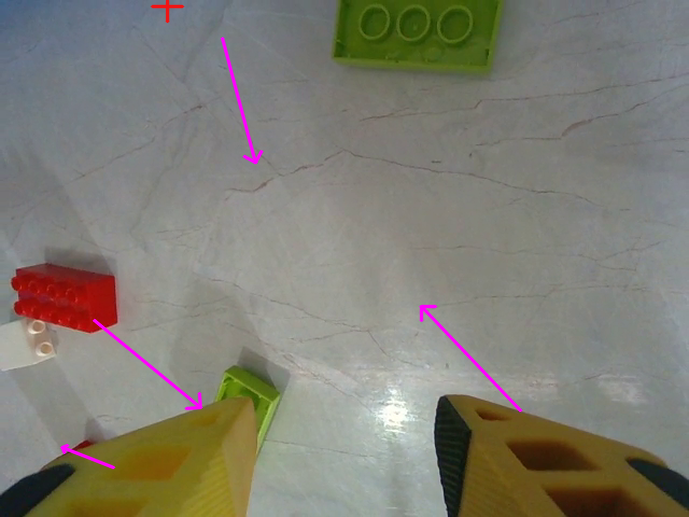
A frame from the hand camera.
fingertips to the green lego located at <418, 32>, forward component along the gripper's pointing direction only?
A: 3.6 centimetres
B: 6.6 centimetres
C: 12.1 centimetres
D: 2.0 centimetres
C: 12.1 centimetres
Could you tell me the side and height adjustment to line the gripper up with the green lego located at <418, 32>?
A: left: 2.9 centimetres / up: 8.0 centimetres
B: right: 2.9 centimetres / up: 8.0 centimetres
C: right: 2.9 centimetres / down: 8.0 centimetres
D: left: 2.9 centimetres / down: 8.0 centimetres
B: right: 2.9 centimetres / up: 8.0 centimetres
